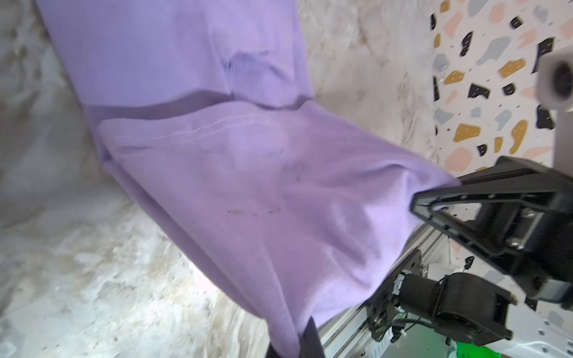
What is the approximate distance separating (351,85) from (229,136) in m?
0.217

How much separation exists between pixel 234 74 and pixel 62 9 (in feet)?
0.322

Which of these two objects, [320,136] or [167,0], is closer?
[167,0]

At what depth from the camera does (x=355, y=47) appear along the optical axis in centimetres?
33.1

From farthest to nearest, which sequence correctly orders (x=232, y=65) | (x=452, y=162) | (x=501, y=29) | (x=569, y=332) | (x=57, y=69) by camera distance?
(x=452, y=162) > (x=501, y=29) > (x=569, y=332) > (x=232, y=65) > (x=57, y=69)

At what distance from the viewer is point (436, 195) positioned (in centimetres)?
16.2

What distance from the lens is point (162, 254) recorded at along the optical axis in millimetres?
173

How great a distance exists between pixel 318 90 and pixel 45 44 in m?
0.222

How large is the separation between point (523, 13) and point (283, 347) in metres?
0.684

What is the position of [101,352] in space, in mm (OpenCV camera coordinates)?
(-120, 106, 149)

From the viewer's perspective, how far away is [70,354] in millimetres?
141

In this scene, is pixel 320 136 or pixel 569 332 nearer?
pixel 320 136

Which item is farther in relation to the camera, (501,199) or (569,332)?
(569,332)

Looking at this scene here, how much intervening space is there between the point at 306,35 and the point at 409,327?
1.713 feet

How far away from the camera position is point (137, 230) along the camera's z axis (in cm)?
16.4

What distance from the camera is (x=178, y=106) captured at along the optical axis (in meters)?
0.169

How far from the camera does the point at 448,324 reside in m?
0.314

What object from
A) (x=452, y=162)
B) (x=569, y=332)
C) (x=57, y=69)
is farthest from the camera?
(x=452, y=162)

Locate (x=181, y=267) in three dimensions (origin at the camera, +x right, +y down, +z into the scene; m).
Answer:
(-0.081, 0.065, 0.181)

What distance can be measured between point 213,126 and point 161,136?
33 mm

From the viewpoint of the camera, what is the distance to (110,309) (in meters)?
0.153

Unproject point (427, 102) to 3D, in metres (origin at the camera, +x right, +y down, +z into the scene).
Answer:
(0.311, -0.155, 0.507)

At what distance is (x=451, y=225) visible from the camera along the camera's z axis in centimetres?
16.8
